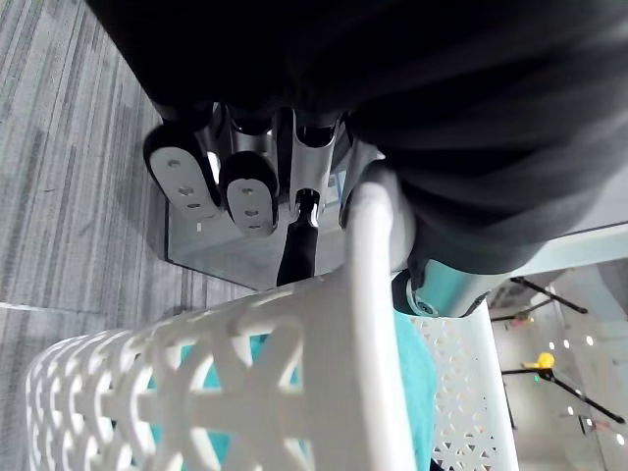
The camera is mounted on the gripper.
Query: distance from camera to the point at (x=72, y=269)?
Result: Around 633 mm
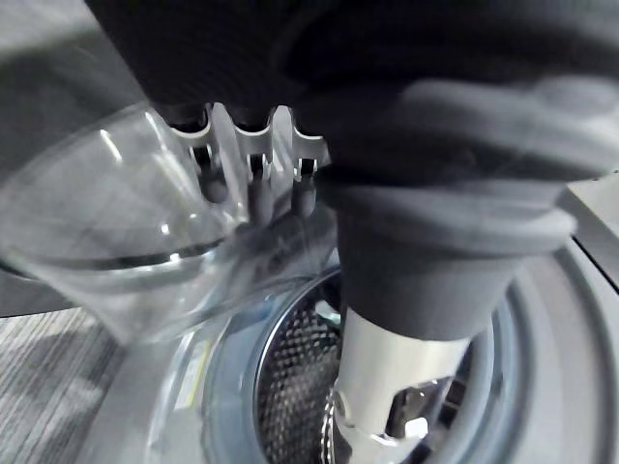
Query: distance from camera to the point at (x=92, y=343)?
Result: Around 515 mm
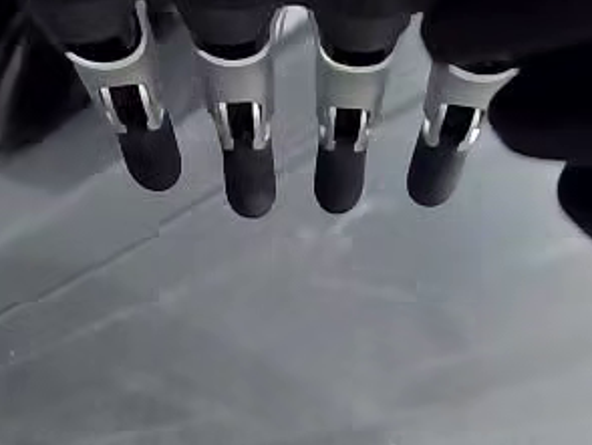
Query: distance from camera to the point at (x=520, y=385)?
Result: Around 303 mm
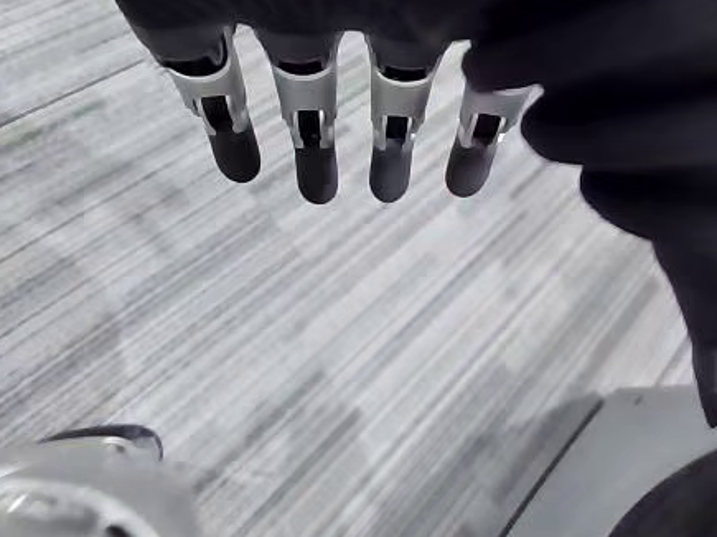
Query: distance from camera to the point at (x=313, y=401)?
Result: Around 617 mm
